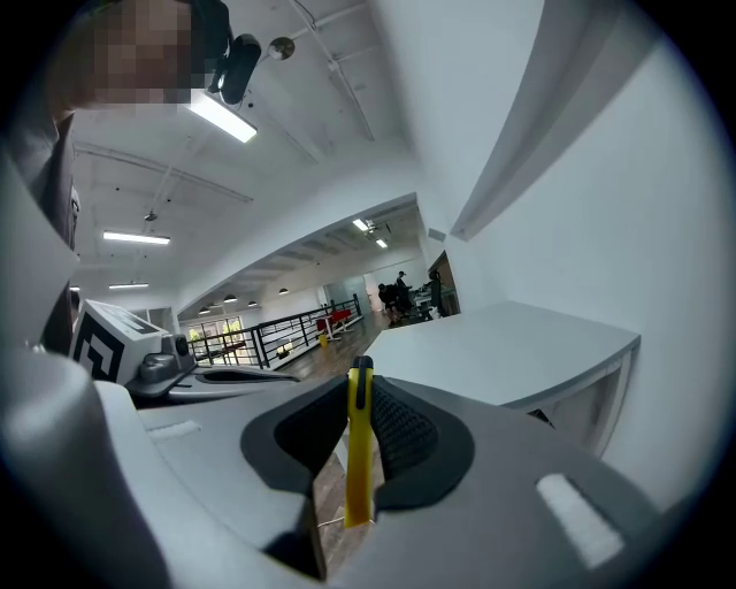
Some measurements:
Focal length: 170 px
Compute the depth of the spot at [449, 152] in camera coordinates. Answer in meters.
Somewhere near 0.901 m.
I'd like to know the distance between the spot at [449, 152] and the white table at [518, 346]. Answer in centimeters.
Looks like 119.5 cm.
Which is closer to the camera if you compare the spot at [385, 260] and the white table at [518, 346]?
The white table at [518, 346] is nearer the lens.
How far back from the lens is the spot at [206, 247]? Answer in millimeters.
It's roughly 2914 mm from the lens.
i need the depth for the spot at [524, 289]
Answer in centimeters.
Around 82.4 cm.
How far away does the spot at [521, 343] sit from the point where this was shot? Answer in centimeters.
Roughly 48.8 cm from the viewpoint.
